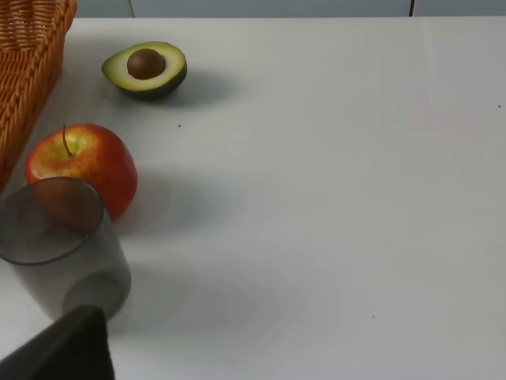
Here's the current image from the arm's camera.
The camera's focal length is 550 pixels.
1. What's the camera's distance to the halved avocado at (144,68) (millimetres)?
I'd estimate 541 millimetres.
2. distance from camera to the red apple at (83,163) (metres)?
Maybe 0.414 metres.
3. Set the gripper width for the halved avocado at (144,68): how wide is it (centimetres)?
The halved avocado at (144,68): about 7.3 centimetres.
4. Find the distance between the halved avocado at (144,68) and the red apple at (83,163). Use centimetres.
Looks like 16.0 centimetres.
